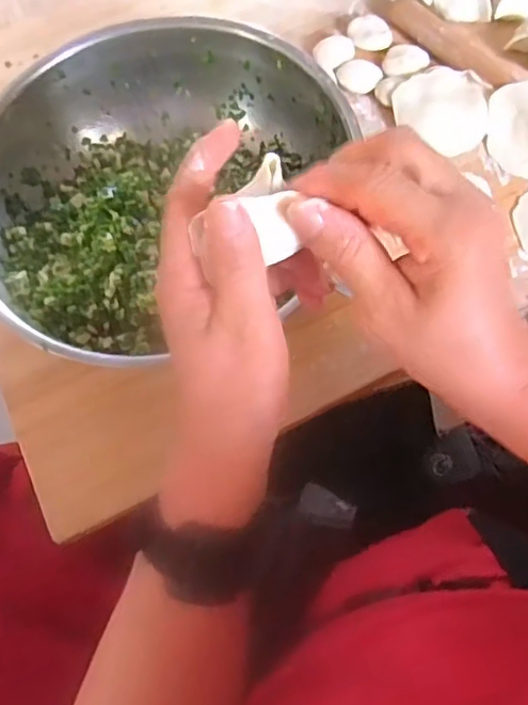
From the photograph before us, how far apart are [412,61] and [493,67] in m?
0.071

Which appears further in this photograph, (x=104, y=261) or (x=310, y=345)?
(x=104, y=261)

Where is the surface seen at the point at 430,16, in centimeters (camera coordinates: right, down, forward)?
(15.7, -31.6, 55.9)

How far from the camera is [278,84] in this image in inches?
20.11

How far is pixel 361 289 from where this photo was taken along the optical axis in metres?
0.253

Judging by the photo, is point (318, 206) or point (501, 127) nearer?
point (318, 206)

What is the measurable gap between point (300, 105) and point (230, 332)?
330 mm

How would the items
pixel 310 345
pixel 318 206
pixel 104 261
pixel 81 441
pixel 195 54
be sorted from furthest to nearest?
pixel 195 54 → pixel 81 441 → pixel 104 261 → pixel 310 345 → pixel 318 206

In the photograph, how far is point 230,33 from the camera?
0.491 m

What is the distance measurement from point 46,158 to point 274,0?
0.294 metres

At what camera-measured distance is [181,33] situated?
491 millimetres

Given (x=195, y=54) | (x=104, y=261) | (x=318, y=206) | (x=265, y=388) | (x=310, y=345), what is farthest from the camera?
(x=195, y=54)

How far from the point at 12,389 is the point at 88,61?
0.877 feet

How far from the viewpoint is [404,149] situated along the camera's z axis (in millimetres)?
246

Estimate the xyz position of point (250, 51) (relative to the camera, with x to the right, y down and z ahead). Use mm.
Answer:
(-12, -250, 498)

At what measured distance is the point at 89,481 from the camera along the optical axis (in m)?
0.450

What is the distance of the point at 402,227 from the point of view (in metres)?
0.227

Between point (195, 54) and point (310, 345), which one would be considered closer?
point (310, 345)

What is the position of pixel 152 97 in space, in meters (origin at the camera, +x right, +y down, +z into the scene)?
(-0.096, -0.218, 0.518)

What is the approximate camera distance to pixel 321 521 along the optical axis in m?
0.312

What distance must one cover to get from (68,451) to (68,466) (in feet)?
0.034

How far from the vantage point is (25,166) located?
490 millimetres

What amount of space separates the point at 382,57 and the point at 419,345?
0.410 m
